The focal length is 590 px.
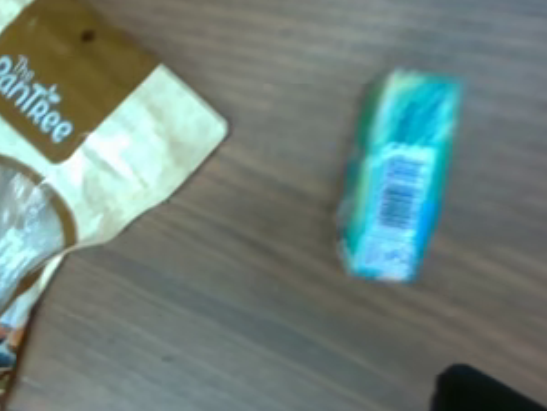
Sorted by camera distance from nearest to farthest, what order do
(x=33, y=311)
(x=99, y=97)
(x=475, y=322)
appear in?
(x=99, y=97)
(x=475, y=322)
(x=33, y=311)

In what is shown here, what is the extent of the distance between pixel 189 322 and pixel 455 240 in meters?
0.13

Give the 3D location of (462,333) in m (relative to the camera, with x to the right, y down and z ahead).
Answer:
(0.079, 0.055, 0.277)

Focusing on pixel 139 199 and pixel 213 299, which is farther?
pixel 213 299

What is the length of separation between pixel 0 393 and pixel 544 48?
0.30 metres

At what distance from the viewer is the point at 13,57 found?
10.04 inches

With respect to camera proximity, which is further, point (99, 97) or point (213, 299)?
point (213, 299)

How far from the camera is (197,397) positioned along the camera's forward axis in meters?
0.30

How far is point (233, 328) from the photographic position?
0.29 metres

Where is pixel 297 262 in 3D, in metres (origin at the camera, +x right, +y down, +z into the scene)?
(0.009, 0.026, 0.281)

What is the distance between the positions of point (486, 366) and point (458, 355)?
1.1 cm

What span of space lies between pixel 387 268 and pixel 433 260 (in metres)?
0.06

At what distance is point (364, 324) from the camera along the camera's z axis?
0.923 ft

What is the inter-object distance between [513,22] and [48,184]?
0.21 m

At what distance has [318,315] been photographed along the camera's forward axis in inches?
11.14

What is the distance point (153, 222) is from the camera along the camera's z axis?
11.31 inches

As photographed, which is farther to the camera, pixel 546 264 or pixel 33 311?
pixel 33 311

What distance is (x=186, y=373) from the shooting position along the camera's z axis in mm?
295

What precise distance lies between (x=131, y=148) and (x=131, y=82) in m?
0.03

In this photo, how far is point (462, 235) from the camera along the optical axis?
0.27 metres

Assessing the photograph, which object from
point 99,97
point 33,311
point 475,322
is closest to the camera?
point 99,97

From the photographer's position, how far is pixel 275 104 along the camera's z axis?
0.896 ft

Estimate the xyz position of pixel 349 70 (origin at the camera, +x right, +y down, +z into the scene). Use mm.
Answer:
(32, -60, 268)
